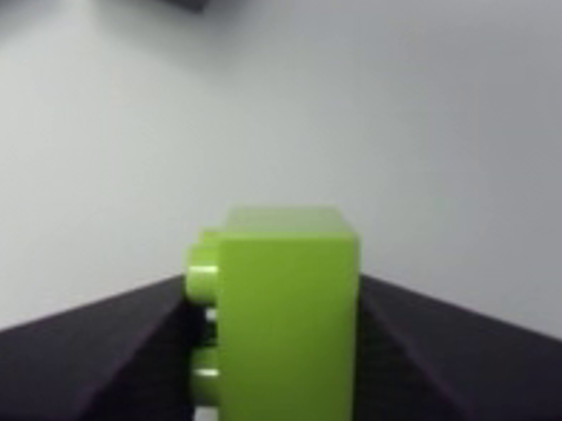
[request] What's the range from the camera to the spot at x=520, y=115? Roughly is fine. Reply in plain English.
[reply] Estimated at 145 mm.
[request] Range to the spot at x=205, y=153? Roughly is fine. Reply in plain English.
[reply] Looks like 138 mm.
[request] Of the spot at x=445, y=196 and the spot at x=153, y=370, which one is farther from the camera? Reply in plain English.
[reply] I'd go with the spot at x=445, y=196.
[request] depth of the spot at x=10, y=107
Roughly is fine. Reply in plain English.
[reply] Roughly 134 mm.
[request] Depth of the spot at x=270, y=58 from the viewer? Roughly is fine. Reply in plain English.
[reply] 139 mm, roughly.
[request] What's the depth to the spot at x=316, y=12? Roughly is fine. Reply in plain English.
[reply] Approximately 140 mm.
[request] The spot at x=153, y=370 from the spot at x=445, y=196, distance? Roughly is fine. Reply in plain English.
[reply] About 91 mm.
